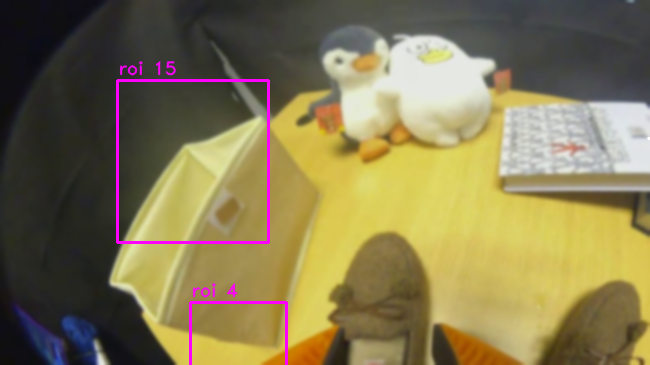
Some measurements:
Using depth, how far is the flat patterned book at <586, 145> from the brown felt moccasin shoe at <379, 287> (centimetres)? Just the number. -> 31.2
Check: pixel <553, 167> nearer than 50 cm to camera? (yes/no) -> Yes
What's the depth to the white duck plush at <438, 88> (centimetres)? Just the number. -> 31.0
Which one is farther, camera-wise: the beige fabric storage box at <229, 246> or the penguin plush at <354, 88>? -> penguin plush
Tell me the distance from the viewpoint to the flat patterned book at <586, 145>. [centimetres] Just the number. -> 20.3
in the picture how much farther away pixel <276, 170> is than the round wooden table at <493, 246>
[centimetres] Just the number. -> 7.8
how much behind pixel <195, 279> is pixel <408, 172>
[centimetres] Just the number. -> 17.5
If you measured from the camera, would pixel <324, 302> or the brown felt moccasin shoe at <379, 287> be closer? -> brown felt moccasin shoe at <379, 287>
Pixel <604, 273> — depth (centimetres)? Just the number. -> 14.4
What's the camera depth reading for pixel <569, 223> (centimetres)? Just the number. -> 20.4
